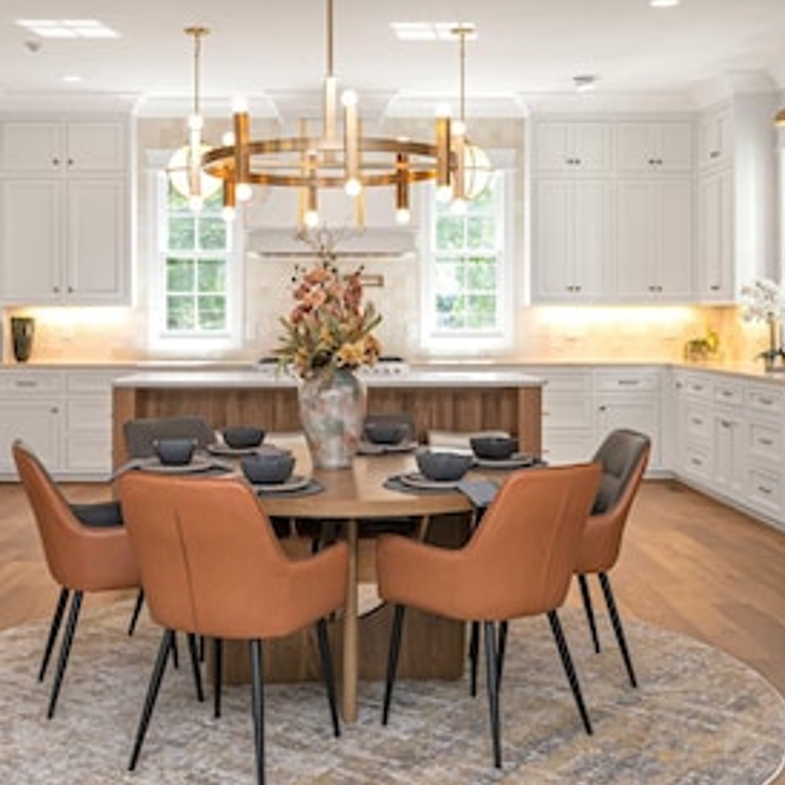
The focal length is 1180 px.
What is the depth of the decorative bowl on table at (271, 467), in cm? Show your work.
Edges: (239, 466), (295, 466)
Real size ≈ 16.4 cm
Apparent size = 295 - 239 = 56 px
Depth = focal length · real size / apparent size = 1180 · 16.4 / 56 = 345.6 cm
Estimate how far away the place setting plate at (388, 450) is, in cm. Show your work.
Edges: (357, 448), (417, 448)
Real size ≈ 22.1 cm
Apparent size = 417 - 357 = 60 px
Depth = focal length · real size / apparent size = 1180 · 22.1 / 60 = 434.6 cm
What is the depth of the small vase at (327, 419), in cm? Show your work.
Edges: (330, 369), (336, 470)
Real size ≈ 33.4 cm
Apparent size = √((336 - 330)² + (470 - 369)²) = 101 px
Depth = focal length · real size / apparent size = 1180 · 33.4 / 101 = 390.2 cm
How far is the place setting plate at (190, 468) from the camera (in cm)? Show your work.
Edges: (122, 467), (234, 467)
Real size ≈ 36.4 cm
Apparent size = 234 - 122 = 112 px
Depth = focal length · real size / apparent size = 1180 · 36.4 / 112 = 383.5 cm
